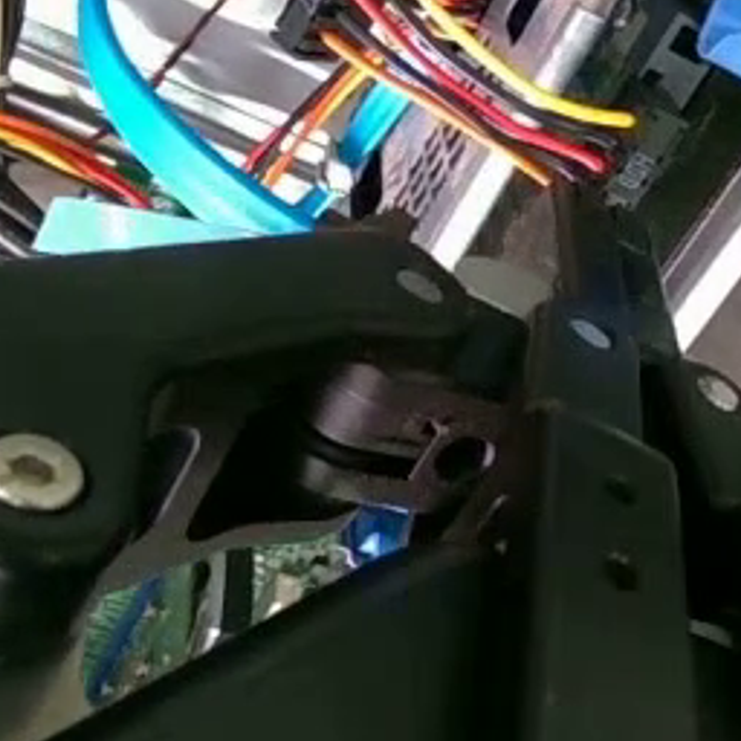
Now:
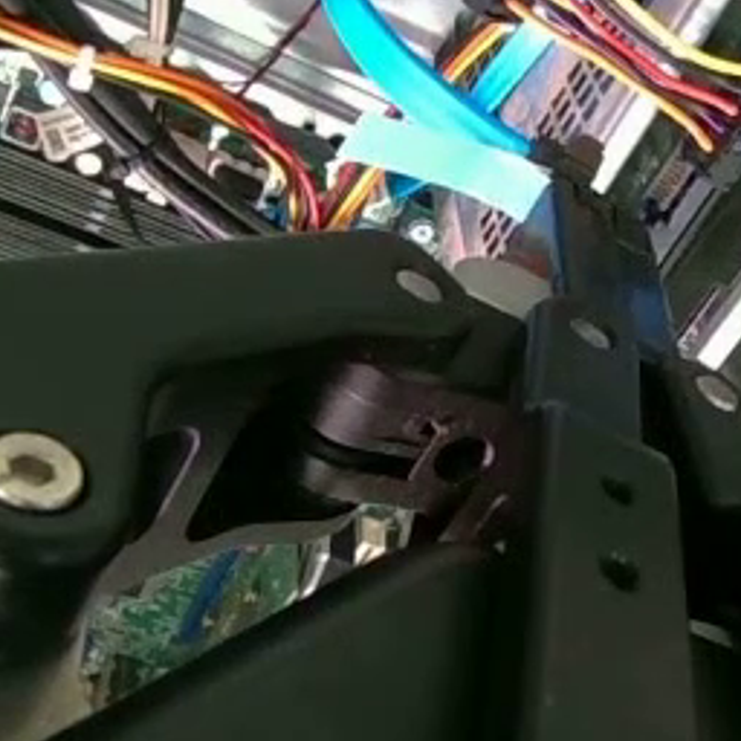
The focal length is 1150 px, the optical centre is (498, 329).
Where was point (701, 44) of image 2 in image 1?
[561, 88]
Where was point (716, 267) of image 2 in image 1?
hidden
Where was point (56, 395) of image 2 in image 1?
on the gripper
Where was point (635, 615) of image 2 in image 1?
on the gripper
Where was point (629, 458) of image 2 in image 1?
on the gripper
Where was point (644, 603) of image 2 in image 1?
on the gripper
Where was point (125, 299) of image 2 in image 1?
on the gripper
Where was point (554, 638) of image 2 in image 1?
on the gripper
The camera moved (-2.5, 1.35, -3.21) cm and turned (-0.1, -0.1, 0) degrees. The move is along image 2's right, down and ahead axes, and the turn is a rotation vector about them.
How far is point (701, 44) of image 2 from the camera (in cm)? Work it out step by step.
In image 1: (561, 88)
Lens distortion: small
Corrected for the turn = (561, 88) rotated by (0.1, 0.1, 0) degrees = (563, 86)
Parallax in x = 563 - 701 = -138 px
Pixels from centre = 563 - 498 = 65 px
Depth = (focal length * move right - pixels from centre * move ahead) / parallax = (1150 * (-2.5) - 65 * (-3.21)) / (-138) = (-2875 - (-208.65)) / (-138) = -2666.35 / (-138) = 19.3 cm
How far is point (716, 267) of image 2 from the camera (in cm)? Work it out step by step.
In image 1: hidden, so can't triangulate
Estimated depth ~ 21.7 cm
